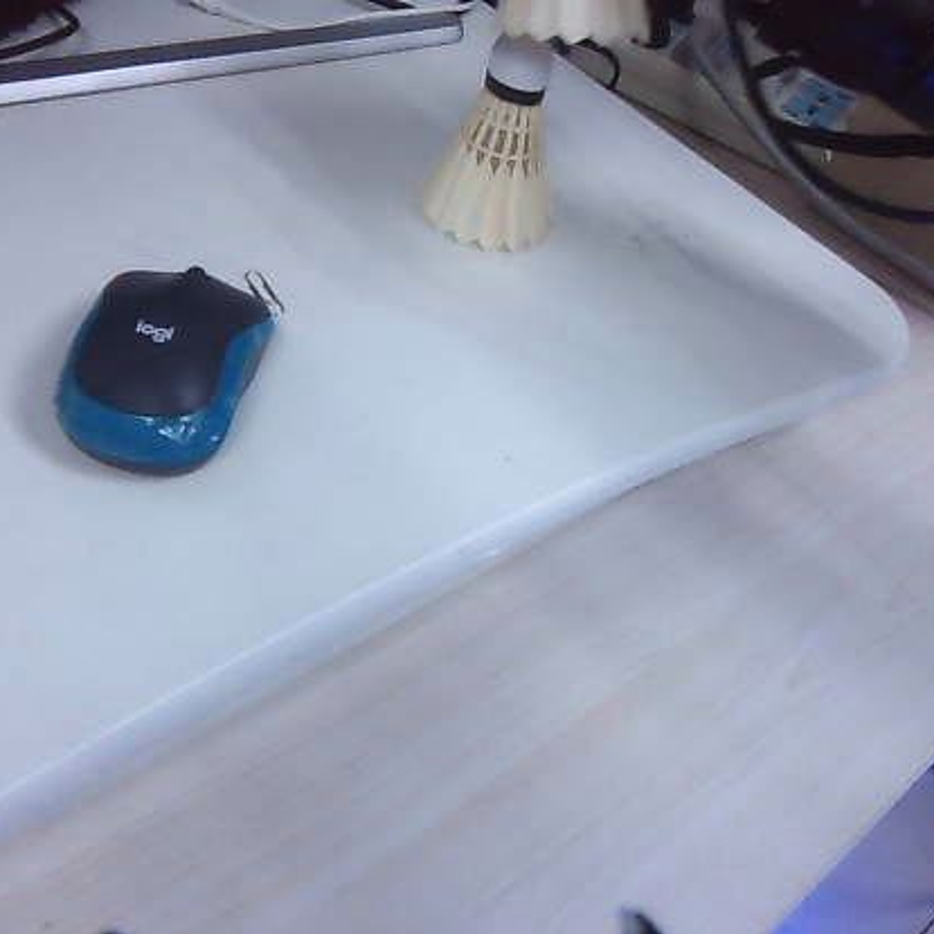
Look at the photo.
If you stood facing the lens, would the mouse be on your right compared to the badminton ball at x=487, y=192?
Yes.
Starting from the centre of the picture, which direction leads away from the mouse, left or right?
Right.
